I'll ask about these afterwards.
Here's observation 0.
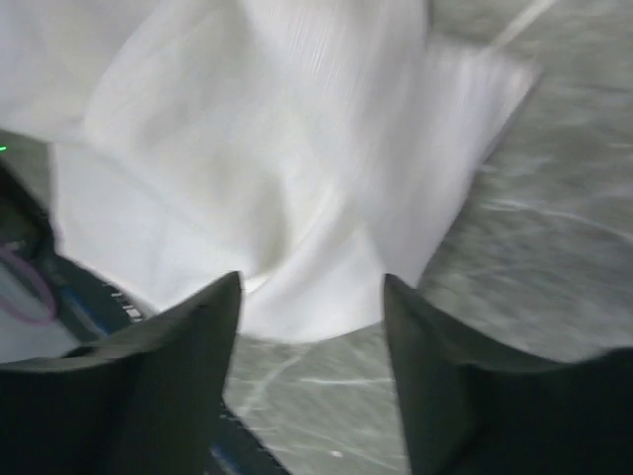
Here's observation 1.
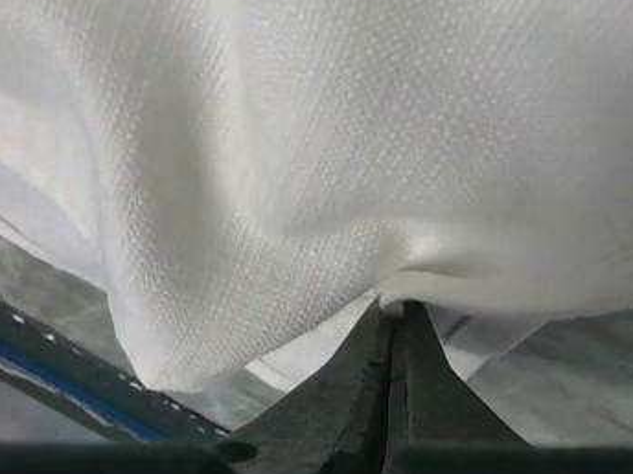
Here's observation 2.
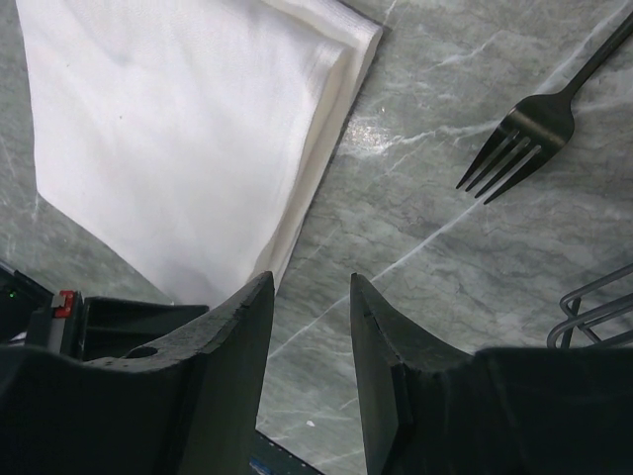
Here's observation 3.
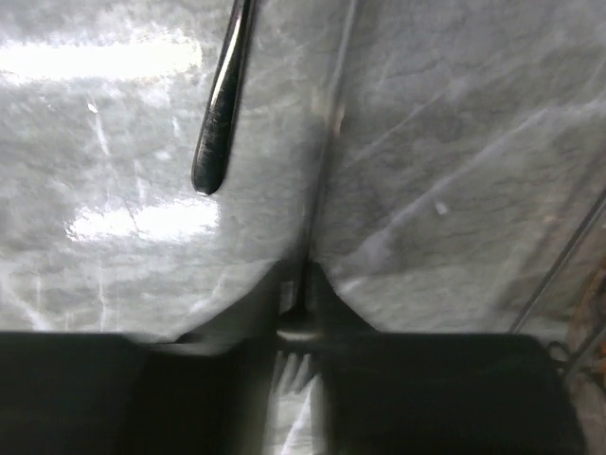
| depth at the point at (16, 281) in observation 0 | 42.1cm |
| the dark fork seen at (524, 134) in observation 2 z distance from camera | 16.9cm |
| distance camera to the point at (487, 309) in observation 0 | 22.3cm |
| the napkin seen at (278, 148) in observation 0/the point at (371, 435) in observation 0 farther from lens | the point at (371, 435) in observation 0 |
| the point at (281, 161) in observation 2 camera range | 24.9cm |
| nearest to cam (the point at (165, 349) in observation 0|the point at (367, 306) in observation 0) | the point at (165, 349) in observation 0 |
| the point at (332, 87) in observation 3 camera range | 12.3cm |
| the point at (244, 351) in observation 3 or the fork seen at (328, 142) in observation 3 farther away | the fork seen at (328, 142) in observation 3 |
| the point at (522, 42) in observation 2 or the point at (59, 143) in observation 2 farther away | the point at (59, 143) in observation 2 |
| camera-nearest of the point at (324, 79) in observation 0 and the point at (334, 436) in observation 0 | the point at (324, 79) in observation 0 |
